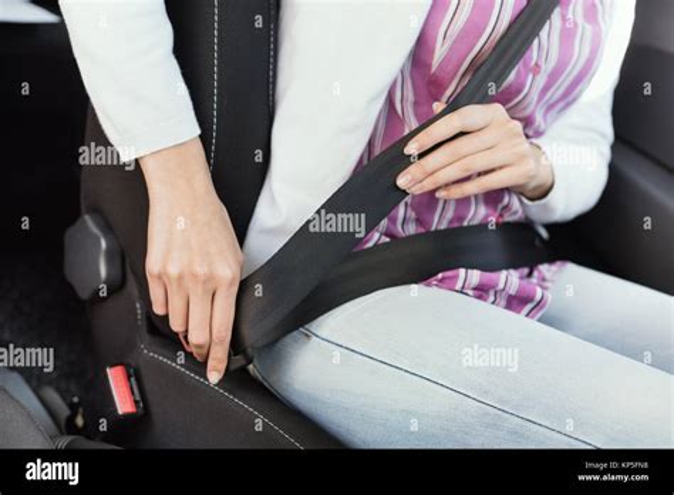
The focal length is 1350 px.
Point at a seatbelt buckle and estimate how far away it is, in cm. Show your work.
Pixel: (125, 390)
Opposite edges: (115, 364), (132, 417)
Size in pixels = √((132 - 115)² + (417 - 364)²) = 56 px
Real size ≈ 4.5 cm
Depth = focal length × real size / size in pixels = 1350 × 4.5 / 56 = 108.5 cm
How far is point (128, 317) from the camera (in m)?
1.11
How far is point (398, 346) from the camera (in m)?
1.02
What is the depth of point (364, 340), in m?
1.03
